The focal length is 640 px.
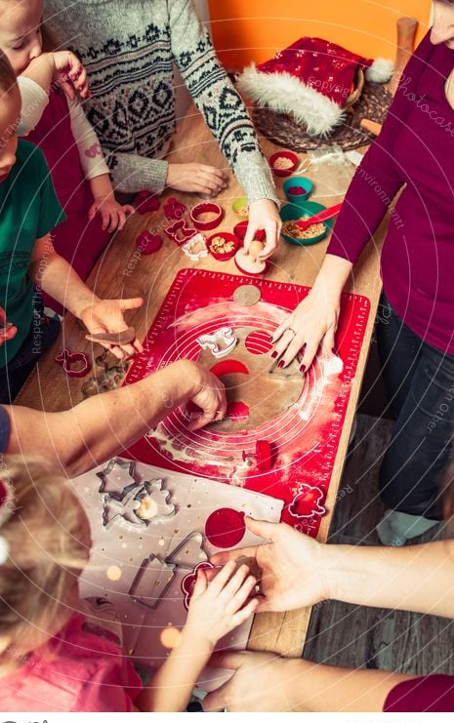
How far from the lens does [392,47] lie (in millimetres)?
1575

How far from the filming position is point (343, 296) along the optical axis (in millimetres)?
972

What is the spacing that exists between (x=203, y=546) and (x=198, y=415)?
18 cm

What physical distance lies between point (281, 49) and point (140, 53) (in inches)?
26.7

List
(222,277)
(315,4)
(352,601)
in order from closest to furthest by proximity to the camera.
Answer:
(352,601) → (222,277) → (315,4)

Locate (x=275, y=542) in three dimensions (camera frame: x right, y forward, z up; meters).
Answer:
(0.06, 0.74, -0.21)

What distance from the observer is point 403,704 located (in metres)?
0.64

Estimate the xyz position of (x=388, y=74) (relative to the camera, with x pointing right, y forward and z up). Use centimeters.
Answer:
(35, 136, 62)

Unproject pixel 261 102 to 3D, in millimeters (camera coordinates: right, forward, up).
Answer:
(69, 1267, 521)

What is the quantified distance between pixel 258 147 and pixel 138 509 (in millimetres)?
651

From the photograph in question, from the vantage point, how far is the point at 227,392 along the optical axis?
88cm

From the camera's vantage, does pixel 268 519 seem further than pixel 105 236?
No

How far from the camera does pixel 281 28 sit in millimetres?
1591

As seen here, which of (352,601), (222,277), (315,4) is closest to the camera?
(352,601)

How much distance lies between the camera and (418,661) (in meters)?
1.09

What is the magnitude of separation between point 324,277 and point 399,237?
13cm

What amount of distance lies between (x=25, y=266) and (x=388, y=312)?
0.56 m

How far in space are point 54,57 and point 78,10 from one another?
0.42 feet

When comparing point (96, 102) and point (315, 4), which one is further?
point (315, 4)

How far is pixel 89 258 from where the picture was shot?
102cm

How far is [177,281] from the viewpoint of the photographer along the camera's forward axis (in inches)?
39.4

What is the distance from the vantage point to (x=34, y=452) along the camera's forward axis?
28.1 inches
